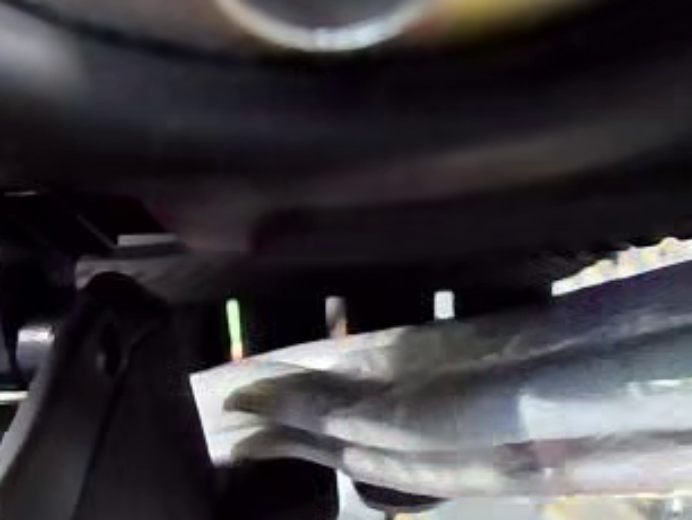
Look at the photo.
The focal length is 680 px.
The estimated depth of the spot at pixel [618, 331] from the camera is 3 in.
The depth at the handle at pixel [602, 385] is 3 in.
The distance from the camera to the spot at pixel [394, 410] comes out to 3 in.
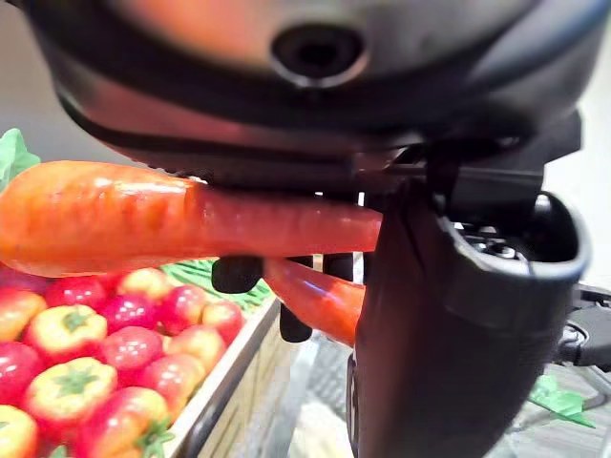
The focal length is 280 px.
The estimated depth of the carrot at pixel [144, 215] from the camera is 3 in.
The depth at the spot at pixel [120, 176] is 3 in.
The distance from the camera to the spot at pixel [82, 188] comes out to 3 in.
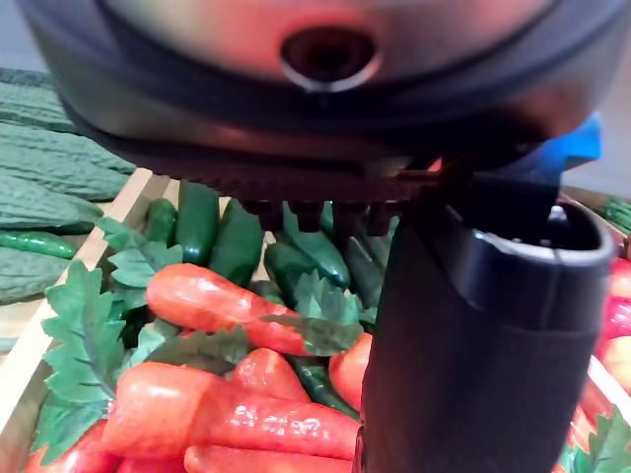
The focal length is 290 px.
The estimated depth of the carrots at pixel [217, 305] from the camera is 8 in.
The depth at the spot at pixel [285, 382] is 7 in.
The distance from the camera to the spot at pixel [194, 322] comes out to 8 in.
